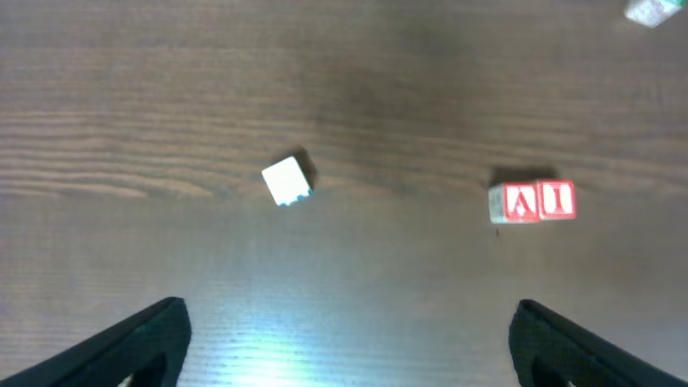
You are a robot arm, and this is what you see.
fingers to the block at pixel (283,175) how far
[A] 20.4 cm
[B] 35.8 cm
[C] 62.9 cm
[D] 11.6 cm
A
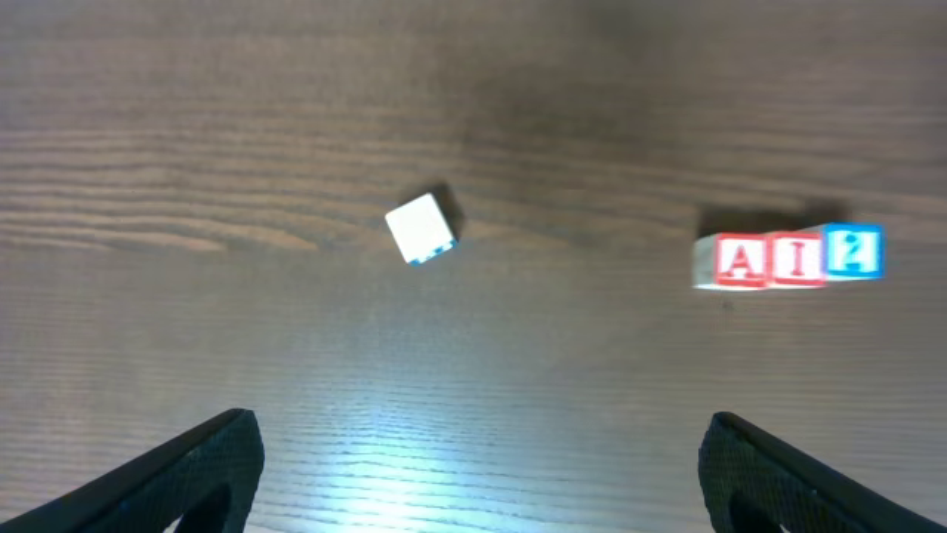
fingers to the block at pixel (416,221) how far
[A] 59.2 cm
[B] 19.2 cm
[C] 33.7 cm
B
